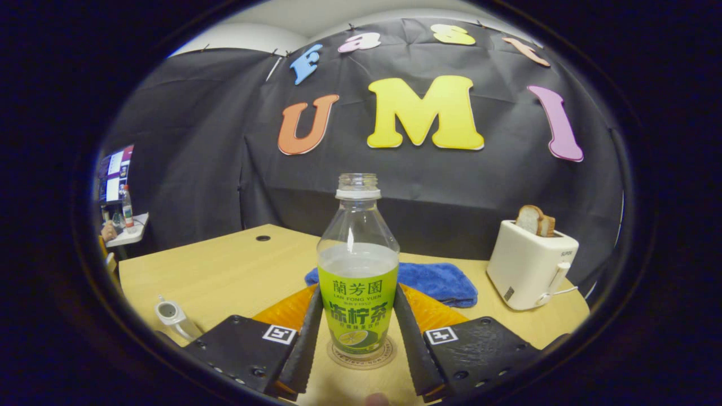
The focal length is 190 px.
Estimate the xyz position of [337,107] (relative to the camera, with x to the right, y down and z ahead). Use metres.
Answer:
(-0.101, -0.444, 0.603)

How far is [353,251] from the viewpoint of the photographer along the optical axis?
0.10 meters

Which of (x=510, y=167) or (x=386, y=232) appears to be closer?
(x=386, y=232)

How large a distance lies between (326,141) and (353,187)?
59.0 cm

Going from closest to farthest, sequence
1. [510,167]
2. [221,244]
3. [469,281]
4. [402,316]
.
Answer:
[402,316] → [469,281] → [510,167] → [221,244]

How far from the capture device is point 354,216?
0.11 meters

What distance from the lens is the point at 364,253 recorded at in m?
0.10

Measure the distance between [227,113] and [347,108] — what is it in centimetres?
76.8

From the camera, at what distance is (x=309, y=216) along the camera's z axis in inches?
26.50

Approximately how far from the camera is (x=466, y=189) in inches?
16.75

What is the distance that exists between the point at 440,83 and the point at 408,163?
0.35 metres

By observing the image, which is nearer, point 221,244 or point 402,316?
point 402,316

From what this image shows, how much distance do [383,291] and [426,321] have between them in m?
0.04

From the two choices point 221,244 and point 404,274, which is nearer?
point 404,274

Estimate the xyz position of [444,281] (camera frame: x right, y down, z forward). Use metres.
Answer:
(0.163, 0.167, 0.307)

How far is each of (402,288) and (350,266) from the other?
52mm

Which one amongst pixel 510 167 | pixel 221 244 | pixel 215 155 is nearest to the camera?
pixel 510 167

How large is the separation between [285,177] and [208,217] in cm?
52.2

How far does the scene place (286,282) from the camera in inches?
13.23

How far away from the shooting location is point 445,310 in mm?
84

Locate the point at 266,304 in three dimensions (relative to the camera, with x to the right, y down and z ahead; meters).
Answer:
(-0.176, 0.200, 0.252)

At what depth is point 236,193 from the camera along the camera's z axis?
32.34 inches

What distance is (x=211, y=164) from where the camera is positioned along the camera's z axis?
68.9cm
